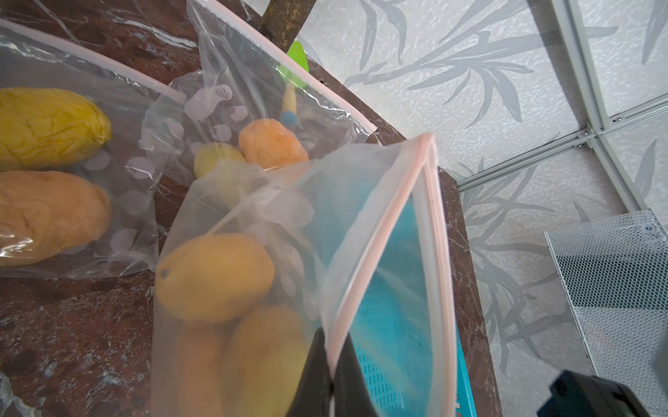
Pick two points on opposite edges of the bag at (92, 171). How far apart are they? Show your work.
Real size ≈ 22.2 cm
Edge pixels: (92, 51), (92, 277)
Size in the image = 277 - 51 = 226 px
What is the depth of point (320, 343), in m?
0.083
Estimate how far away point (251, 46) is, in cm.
27.3
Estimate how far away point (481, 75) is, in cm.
57.7
